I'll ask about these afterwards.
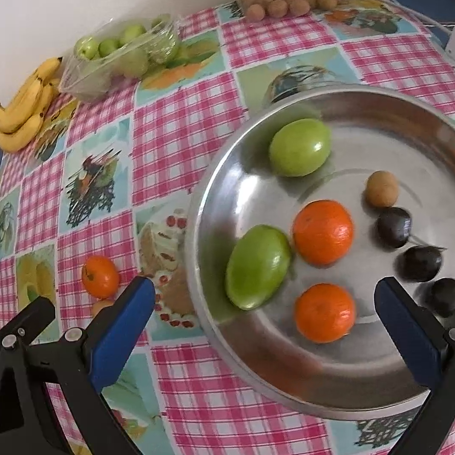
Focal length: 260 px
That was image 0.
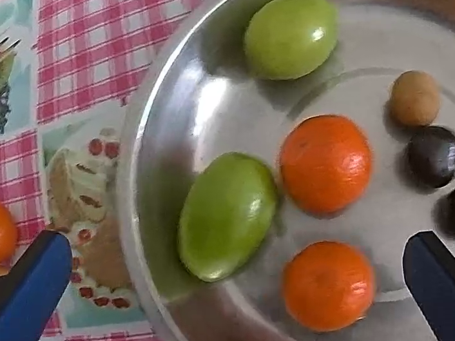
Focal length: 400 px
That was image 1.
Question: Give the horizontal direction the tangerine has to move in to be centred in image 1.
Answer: Left

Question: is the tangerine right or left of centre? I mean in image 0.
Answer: Right

